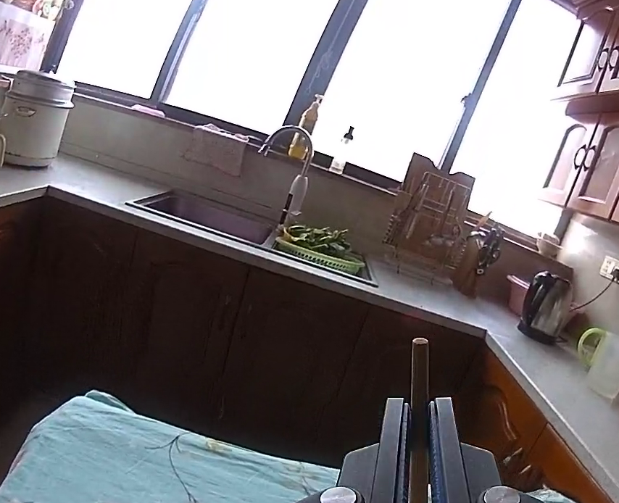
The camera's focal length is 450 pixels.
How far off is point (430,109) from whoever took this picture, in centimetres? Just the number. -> 166.5
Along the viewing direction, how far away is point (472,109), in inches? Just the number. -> 63.7
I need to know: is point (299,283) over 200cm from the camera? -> No
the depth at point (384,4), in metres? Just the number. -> 1.663
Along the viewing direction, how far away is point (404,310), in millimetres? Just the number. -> 1087
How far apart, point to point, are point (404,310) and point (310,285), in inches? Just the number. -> 9.2
